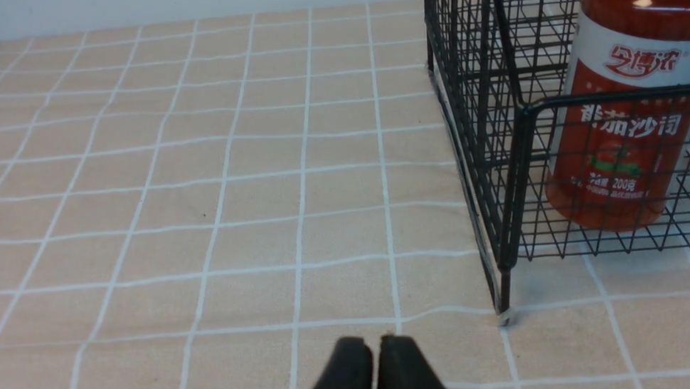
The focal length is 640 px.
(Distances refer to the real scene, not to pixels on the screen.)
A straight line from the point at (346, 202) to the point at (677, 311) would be 7 inches long.
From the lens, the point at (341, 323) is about 12 inches away.
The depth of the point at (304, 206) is 14 inches.
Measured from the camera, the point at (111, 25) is 22 inches away.
